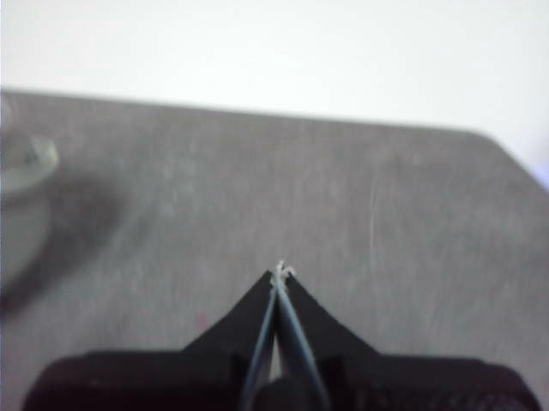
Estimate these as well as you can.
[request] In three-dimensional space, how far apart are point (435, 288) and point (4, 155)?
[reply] 38.3 centimeters
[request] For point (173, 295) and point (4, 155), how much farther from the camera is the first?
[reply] 6.5 centimeters
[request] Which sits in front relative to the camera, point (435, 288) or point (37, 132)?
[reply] point (435, 288)
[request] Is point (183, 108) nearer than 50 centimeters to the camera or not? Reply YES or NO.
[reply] NO
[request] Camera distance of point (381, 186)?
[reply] 54.4 centimeters
